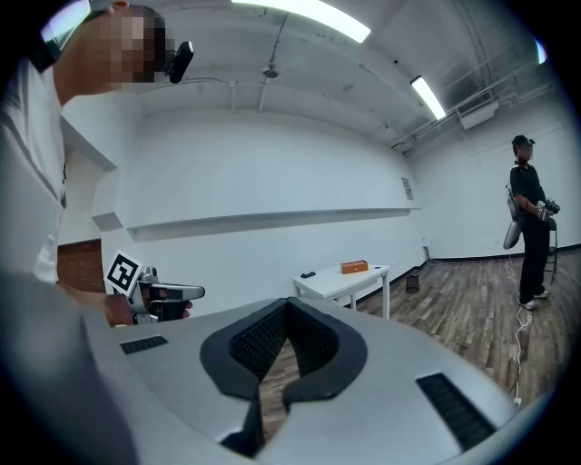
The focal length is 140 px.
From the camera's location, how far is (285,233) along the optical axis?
1.654 metres

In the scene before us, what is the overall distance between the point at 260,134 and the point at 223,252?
154.8 centimetres

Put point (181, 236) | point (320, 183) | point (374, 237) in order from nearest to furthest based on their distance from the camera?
point (181, 236) < point (320, 183) < point (374, 237)

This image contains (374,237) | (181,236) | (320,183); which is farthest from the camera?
(374,237)

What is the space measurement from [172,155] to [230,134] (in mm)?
735

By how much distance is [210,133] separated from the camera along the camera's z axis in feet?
4.434

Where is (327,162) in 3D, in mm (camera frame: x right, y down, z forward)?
(561, -1005, 1842)

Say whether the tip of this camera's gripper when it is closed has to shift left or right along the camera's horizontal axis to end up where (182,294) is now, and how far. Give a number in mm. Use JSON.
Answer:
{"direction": "left", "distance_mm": 203}

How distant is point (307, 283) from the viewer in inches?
44.55

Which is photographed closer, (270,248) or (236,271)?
(236,271)

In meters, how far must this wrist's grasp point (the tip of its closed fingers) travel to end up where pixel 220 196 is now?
1.466

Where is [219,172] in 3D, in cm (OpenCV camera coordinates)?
(-76.6, -64.6, 134.6)

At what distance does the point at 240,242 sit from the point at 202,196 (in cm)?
62.8

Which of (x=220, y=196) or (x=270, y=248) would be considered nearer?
(x=220, y=196)

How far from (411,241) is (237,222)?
12.213 feet

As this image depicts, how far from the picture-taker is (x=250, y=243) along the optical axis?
1502mm

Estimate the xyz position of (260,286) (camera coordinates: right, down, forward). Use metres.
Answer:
(-0.317, 0.634, 1.475)

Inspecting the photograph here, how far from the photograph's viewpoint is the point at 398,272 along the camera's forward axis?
2328 millimetres

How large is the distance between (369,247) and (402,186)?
6.098ft

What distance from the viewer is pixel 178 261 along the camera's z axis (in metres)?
1.220

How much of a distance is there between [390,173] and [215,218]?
10.975 feet

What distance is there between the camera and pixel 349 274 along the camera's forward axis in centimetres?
116.8

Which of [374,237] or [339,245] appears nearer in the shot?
[339,245]

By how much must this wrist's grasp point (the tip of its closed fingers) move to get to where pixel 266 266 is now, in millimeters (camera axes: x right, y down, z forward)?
(-250, 357, 1420)

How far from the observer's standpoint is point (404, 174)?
2672 mm

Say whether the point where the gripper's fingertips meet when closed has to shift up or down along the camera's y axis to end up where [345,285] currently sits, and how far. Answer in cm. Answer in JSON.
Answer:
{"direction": "down", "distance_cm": 34.9}

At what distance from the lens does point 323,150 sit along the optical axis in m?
1.859
